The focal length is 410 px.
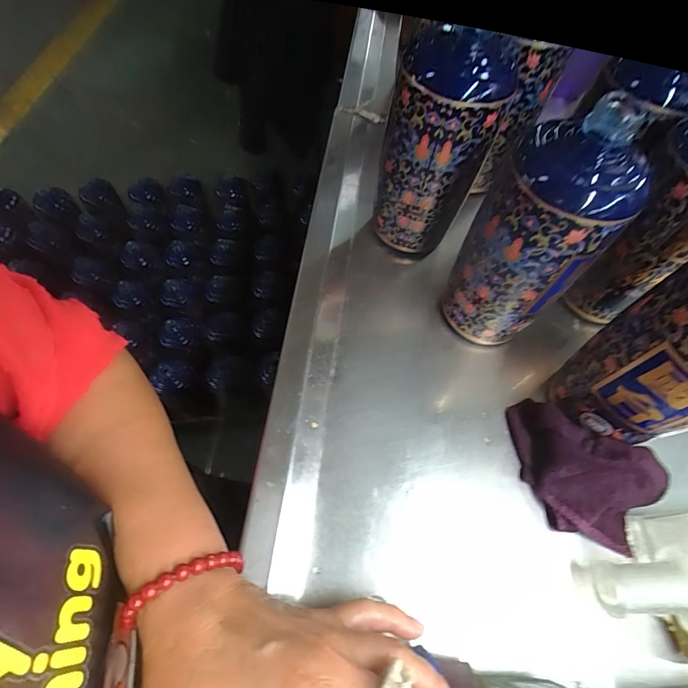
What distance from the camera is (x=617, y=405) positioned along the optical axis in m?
0.27

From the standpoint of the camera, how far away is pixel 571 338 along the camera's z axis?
37.5 centimetres

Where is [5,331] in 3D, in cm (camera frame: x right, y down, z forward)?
(-16.9, -0.6, 20.3)

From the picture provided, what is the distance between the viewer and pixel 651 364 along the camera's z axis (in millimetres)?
238

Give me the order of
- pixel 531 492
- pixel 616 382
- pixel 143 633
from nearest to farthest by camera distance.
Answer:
pixel 143 633 → pixel 616 382 → pixel 531 492

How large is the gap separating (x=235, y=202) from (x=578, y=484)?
964 millimetres

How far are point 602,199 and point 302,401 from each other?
0.775 feet

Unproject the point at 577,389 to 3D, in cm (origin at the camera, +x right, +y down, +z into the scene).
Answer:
(17.1, 3.3, 30.0)

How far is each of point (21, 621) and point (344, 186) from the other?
1.696ft

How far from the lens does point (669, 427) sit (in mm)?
256

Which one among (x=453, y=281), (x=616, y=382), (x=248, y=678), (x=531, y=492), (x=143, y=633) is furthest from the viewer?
(x=453, y=281)

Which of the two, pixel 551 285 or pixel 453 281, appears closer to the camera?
pixel 551 285

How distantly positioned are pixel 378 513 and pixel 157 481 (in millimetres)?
148

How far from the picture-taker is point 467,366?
35.5 cm

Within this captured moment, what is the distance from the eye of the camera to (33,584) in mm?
167

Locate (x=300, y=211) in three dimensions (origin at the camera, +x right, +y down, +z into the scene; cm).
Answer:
(-10.4, -31.8, 98.1)

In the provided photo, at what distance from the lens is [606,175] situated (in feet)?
0.77

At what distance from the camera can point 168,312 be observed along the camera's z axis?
34.99 inches

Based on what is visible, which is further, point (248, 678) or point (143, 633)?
point (143, 633)

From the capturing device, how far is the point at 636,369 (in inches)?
9.68

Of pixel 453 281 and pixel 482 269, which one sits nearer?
pixel 482 269

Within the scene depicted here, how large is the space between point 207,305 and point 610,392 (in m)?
0.78

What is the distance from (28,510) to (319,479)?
0.17 metres
